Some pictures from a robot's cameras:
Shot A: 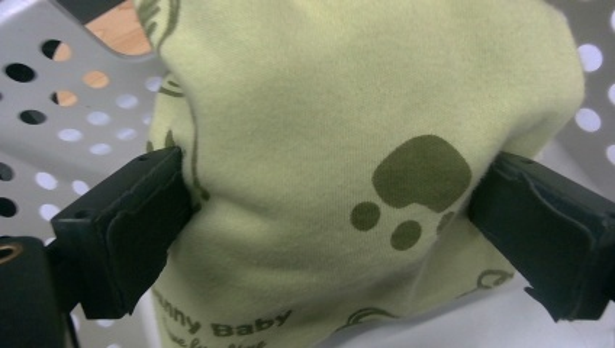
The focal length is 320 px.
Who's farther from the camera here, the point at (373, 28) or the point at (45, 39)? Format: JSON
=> {"estimate": "point at (45, 39)"}
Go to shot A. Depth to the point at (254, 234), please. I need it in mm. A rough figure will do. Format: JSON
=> {"estimate_mm": 72}
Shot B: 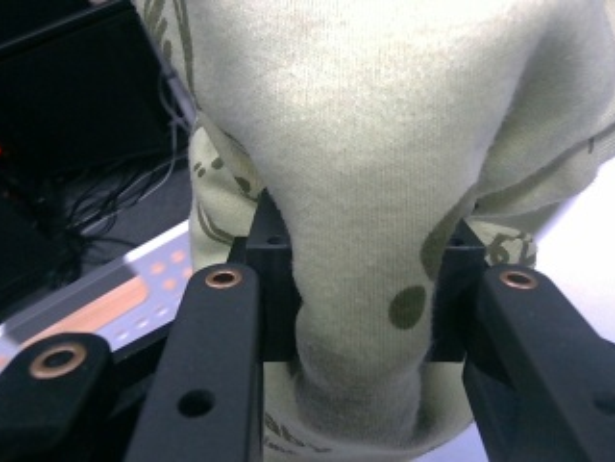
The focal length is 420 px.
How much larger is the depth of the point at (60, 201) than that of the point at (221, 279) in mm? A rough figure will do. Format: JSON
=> {"estimate_mm": 1627}
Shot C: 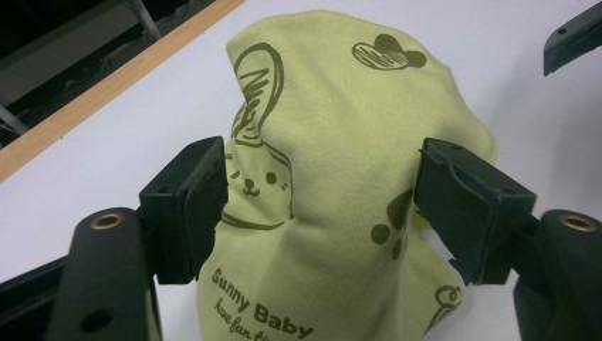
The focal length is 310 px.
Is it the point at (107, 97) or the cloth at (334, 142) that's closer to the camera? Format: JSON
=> {"estimate": "cloth at (334, 142)"}
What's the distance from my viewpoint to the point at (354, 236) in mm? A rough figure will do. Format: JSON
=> {"estimate_mm": 101}
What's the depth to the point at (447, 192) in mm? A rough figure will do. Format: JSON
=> {"estimate_mm": 82}
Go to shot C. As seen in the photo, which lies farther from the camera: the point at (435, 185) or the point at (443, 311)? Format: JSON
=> {"estimate": "point at (443, 311)"}
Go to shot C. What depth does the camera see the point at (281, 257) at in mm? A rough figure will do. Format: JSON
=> {"estimate_mm": 113}
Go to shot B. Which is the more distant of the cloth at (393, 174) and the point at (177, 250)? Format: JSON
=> {"estimate": "point at (177, 250)"}
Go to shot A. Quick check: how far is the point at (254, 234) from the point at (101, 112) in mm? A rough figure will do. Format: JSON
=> {"estimate_mm": 106}
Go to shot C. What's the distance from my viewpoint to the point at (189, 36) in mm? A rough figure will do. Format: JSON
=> {"estimate_mm": 420}
